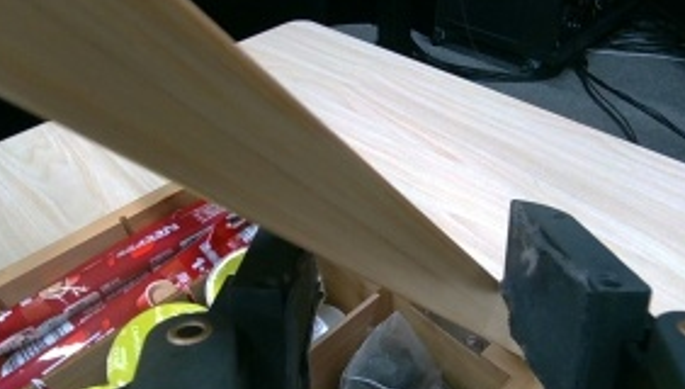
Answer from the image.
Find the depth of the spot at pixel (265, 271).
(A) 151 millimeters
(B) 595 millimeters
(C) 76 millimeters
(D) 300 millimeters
C
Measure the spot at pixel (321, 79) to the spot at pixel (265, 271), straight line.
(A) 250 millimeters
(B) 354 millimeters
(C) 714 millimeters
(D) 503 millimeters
D
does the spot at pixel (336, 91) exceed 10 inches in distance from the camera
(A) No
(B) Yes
B
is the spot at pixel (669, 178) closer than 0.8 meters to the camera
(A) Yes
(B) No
A
